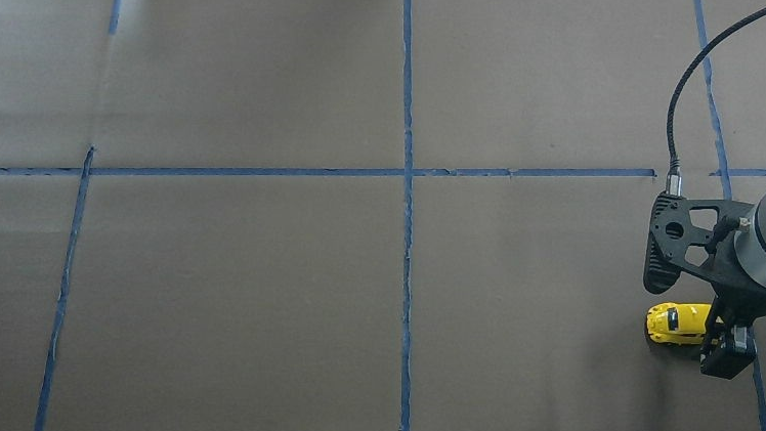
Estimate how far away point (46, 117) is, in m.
0.925
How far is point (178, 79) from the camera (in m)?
0.942
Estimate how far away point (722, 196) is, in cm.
89.0
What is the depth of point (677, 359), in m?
0.820
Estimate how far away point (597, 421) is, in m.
0.792
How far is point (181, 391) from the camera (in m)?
0.797
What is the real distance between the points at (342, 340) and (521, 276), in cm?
22.4
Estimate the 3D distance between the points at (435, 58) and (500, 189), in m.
0.210
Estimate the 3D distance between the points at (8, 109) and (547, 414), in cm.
77.9
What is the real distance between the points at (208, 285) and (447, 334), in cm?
28.8
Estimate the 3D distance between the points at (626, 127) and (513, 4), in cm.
23.6
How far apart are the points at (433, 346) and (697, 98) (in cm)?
48.1
